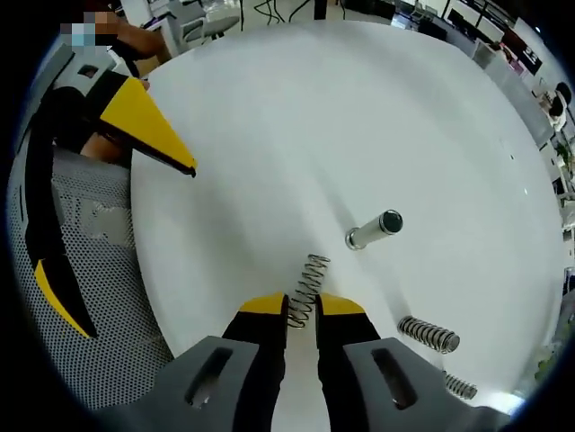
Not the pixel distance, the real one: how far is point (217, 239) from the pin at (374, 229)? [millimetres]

108 millimetres

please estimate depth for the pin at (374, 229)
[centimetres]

8.5 centimetres

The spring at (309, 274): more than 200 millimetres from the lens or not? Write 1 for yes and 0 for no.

0

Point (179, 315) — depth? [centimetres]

11.5 centimetres

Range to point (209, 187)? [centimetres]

14.6 centimetres

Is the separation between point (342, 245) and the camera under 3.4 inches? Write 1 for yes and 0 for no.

0

